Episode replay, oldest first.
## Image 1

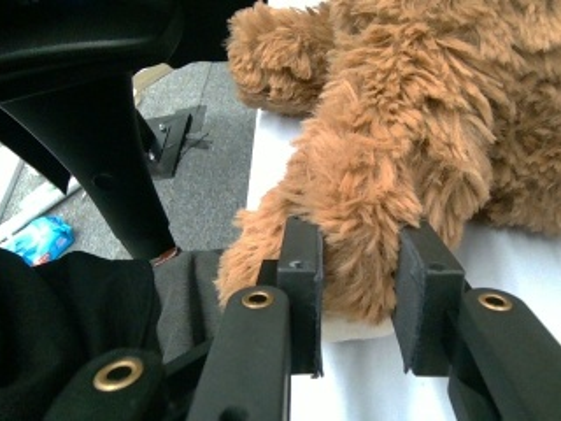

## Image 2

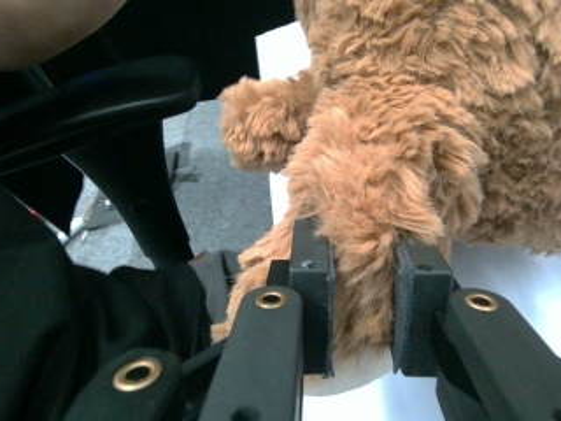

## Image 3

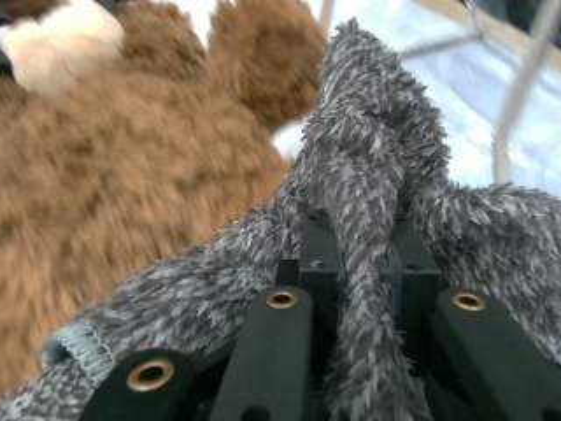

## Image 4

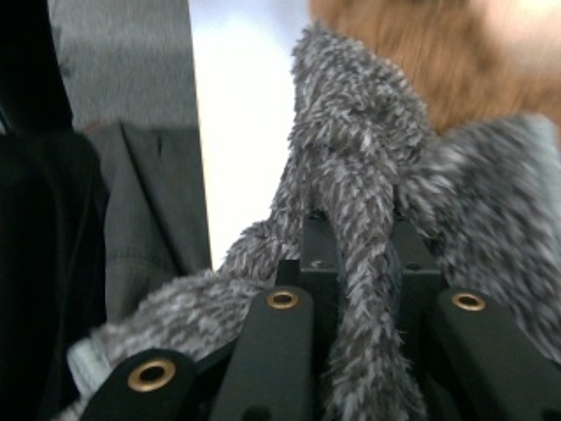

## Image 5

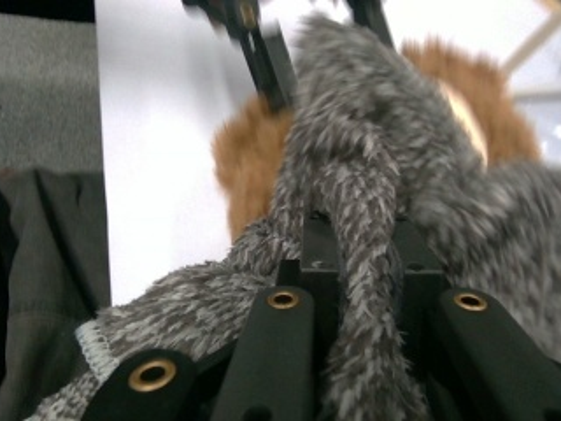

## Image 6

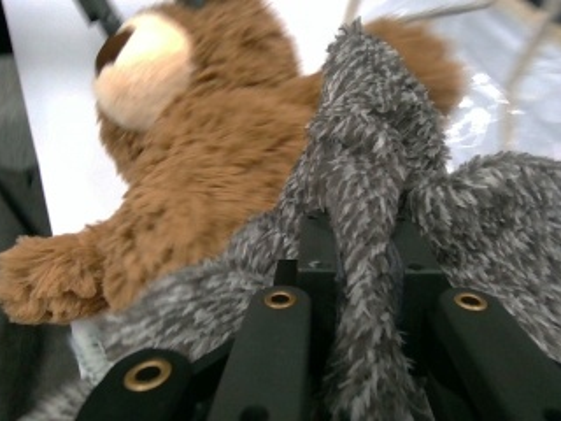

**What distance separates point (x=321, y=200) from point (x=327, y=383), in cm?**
Around 4.5 centimetres.

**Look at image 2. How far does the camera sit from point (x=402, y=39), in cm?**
The camera is 10.1 centimetres from point (x=402, y=39).

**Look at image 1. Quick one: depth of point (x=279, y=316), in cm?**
6.6 centimetres, roughly.

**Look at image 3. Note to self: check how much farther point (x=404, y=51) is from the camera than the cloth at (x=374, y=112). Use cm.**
Something like 28.3 centimetres.

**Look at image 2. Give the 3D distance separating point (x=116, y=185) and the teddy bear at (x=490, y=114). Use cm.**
It comes to 39.9 centimetres.

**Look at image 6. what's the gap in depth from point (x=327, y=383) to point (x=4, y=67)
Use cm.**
Depth difference is 141.1 centimetres.

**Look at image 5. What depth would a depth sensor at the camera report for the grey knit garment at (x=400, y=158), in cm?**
10.3 centimetres or so.

